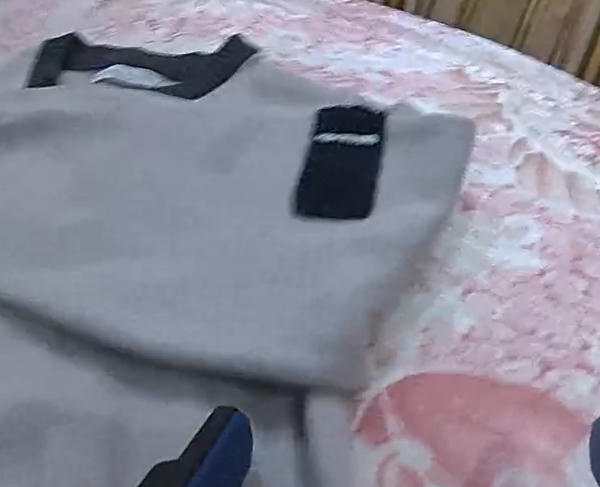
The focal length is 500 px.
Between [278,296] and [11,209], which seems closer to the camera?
[278,296]

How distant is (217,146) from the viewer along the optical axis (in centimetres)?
19.5

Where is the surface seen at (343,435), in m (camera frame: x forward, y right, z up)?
(0.127, 0.010, -0.052)

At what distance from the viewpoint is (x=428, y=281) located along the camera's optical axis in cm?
17.4

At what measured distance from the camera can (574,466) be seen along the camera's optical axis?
0.407ft

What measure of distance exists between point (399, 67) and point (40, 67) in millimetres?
222

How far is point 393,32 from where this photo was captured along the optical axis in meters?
0.311

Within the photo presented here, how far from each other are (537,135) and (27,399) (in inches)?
10.18

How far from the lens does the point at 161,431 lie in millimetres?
130

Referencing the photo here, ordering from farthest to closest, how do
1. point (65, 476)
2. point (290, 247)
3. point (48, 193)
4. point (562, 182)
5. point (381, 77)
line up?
point (381, 77) > point (562, 182) > point (48, 193) > point (290, 247) > point (65, 476)

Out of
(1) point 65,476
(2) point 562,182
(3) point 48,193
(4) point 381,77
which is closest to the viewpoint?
(1) point 65,476

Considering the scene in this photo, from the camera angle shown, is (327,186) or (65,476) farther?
(327,186)

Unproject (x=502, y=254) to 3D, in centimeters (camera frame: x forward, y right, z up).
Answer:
(18.2, 7.8, -0.4)

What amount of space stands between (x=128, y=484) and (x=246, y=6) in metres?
0.320

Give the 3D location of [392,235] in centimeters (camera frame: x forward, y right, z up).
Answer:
(15.9, 3.0, 0.3)

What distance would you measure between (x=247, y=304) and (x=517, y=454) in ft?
0.300

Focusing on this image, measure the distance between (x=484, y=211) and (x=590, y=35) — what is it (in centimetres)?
38.8

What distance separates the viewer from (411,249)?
0.157 metres

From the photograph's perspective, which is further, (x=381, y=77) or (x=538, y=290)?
(x=381, y=77)

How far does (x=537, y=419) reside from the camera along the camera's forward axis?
13.6 cm

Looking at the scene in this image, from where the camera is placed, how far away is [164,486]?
8.5 cm

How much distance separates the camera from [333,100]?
0.230 meters

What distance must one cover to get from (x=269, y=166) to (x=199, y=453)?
0.372ft
